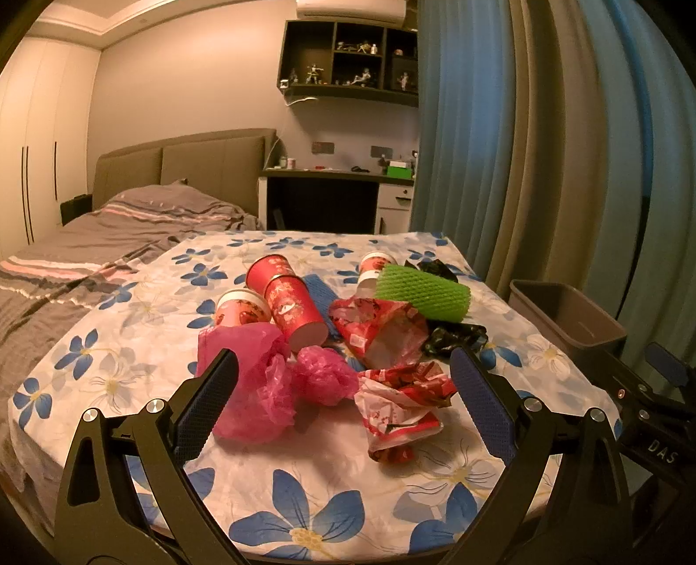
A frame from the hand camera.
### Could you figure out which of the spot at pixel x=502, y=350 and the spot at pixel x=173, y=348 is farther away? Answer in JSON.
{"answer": "spot at pixel x=502, y=350"}

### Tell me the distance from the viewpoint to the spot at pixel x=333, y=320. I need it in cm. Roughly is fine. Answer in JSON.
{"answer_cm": 33}

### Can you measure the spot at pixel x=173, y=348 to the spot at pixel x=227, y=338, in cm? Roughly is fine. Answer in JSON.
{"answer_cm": 19}

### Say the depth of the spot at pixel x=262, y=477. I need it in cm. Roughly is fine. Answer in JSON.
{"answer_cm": 16}

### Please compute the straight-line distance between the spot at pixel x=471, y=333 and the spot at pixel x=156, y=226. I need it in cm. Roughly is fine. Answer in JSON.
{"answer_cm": 164}

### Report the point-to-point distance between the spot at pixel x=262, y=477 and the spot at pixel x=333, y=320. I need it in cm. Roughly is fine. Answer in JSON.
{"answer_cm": 21}

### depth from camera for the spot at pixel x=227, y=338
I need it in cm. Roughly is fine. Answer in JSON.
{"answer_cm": 17}

